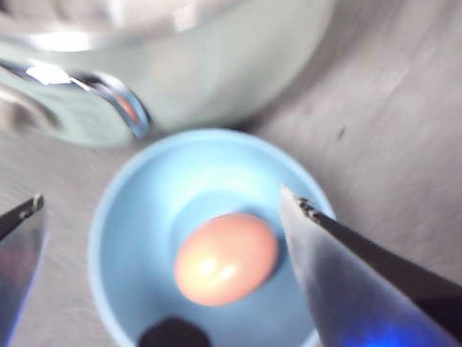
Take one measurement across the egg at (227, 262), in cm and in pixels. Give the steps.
Physical size ≈ 4.0 cm
Endpoints: (204, 224), (246, 295)
Apparent size = √((246 − 204)² + (295 − 224)²) = 82 px
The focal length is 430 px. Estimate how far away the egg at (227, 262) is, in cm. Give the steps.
Depth = focal length × physical size ÷ apparent size = 430 × 4.0 ÷ 82 = 21.0 cm
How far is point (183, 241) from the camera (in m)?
0.233
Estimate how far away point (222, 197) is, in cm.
25.7
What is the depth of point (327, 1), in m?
0.222
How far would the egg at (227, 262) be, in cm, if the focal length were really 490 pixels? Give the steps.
Depth = focal length × physical size ÷ apparent size = 490 × 4.0 ÷ 82 = 23.9 cm
